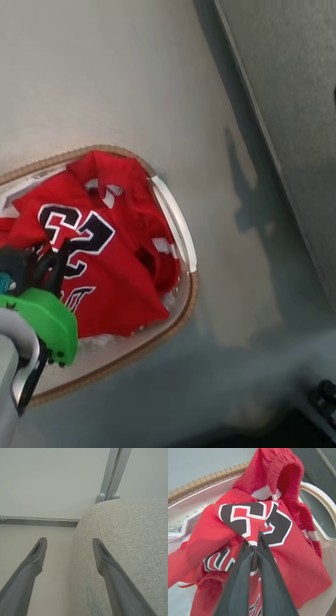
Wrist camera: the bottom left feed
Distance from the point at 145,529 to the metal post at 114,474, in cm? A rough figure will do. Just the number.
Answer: 41
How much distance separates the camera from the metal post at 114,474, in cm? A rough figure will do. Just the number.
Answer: 53
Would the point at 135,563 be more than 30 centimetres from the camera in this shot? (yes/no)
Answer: no
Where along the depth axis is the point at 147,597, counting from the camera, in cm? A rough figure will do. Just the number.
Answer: 13
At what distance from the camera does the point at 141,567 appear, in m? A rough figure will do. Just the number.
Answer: 0.15
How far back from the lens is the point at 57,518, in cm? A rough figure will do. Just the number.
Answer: 66
